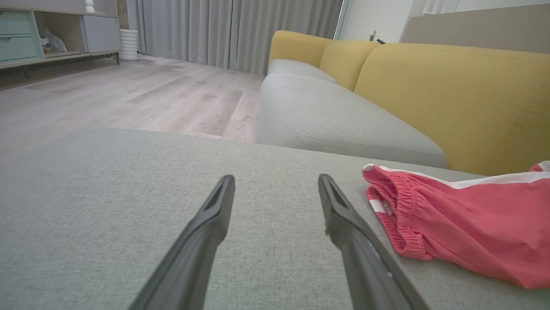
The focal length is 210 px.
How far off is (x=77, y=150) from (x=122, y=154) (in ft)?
0.22

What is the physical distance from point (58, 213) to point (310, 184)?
0.27 metres

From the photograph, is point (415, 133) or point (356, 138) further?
point (415, 133)

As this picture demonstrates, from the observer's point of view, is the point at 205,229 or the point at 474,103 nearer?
the point at 205,229

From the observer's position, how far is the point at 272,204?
236 mm

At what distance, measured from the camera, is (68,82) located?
1.56m

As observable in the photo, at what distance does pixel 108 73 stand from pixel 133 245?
246.3 cm

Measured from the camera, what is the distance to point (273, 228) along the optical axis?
20.7 cm

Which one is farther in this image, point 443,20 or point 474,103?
point 443,20

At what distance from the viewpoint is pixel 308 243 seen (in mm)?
199

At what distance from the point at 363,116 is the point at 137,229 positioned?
72.9cm

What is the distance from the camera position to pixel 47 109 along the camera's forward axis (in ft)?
3.72

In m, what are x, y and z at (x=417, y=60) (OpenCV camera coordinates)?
(0.664, -0.486, 0.951)

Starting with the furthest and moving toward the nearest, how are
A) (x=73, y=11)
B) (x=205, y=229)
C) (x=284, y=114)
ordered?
(x=73, y=11) → (x=284, y=114) → (x=205, y=229)

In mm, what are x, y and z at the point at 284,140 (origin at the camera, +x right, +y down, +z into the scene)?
(29, -72, 626)

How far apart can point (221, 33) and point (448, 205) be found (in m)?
3.67

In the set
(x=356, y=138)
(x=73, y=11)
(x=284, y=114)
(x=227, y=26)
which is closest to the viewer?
(x=356, y=138)

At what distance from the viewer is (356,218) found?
76 millimetres

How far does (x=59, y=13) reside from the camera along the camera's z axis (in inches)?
62.31

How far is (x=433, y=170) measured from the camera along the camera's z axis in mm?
434

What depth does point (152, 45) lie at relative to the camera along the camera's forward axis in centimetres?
312.5

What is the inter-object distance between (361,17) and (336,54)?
77.3cm

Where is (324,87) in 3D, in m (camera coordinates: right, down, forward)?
(0.262, -0.412, 1.114)
